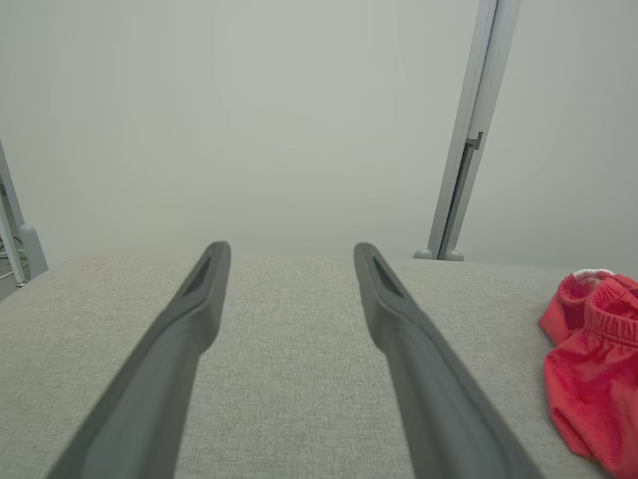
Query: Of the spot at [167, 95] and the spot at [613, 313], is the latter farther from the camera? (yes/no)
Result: No
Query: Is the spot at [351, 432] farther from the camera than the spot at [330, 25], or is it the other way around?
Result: That would be the spot at [330, 25].
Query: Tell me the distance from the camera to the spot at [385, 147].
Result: Somewhere near 66.1 centimetres.
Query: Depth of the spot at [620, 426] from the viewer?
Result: Around 20.2 centimetres.
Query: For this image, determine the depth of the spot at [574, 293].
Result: That's 31.6 centimetres.
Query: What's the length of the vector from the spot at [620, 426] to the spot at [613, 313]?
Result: approx 8.6 centimetres
